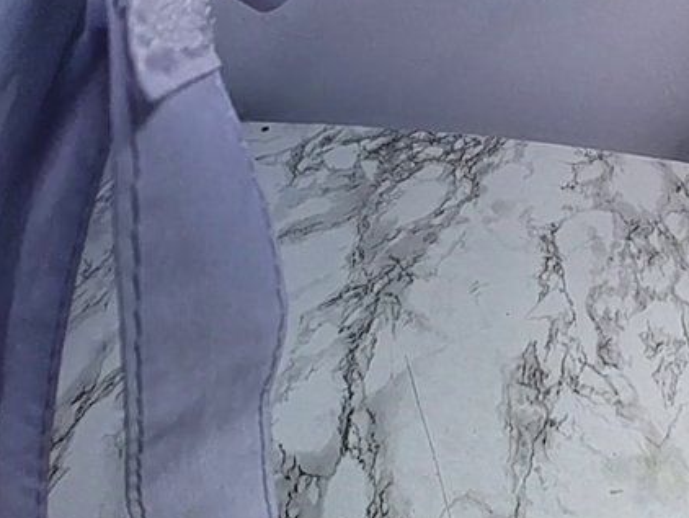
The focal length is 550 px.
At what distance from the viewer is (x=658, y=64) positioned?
0.528 m

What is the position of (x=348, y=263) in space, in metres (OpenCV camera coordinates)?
(0.003, 0.004, 0.443)

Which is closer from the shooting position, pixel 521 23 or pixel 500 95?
pixel 521 23

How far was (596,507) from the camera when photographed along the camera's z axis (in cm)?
25.2

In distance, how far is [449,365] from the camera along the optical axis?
13.70 inches

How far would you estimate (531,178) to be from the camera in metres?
0.511

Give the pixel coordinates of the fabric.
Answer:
(7, 285)

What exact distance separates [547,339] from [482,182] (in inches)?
8.29

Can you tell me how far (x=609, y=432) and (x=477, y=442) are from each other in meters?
0.080

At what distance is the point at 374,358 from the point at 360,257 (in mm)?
110

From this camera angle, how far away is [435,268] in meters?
0.425

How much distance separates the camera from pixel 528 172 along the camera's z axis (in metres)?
0.522

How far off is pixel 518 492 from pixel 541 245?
0.730 ft

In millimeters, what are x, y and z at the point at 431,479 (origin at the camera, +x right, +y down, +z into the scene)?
(46, 122, 286)

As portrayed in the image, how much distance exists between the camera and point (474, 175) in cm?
52.7

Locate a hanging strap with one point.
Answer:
[204, 299]

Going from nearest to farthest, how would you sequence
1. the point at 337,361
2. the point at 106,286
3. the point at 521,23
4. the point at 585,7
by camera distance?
1. the point at 337,361
2. the point at 106,286
3. the point at 585,7
4. the point at 521,23

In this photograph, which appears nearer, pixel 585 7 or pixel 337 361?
pixel 337 361

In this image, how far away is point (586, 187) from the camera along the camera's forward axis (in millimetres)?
493
